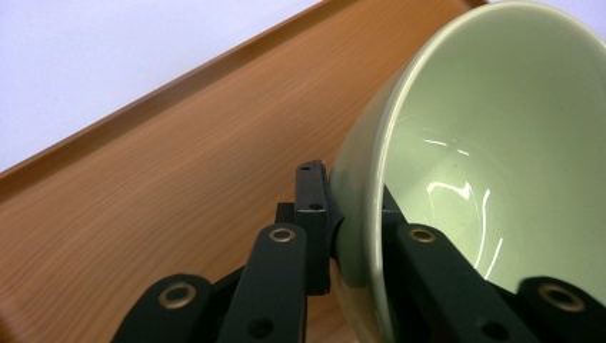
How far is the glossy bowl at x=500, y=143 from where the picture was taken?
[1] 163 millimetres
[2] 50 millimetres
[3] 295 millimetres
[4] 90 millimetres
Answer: [1] 163 millimetres
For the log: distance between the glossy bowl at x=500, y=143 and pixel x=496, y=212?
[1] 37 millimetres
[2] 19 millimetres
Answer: [1] 37 millimetres
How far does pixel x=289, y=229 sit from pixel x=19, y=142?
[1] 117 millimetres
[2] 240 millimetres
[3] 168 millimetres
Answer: [3] 168 millimetres
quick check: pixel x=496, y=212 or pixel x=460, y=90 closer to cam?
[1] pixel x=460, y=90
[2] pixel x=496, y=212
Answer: [1] pixel x=460, y=90
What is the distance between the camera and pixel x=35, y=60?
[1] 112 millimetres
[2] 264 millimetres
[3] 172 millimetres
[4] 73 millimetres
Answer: [3] 172 millimetres
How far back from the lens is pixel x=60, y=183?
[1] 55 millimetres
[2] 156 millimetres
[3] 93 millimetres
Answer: [2] 156 millimetres
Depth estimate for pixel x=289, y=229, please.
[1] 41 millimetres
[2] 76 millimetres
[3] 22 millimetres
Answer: [2] 76 millimetres
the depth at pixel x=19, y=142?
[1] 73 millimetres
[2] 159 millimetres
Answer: [2] 159 millimetres
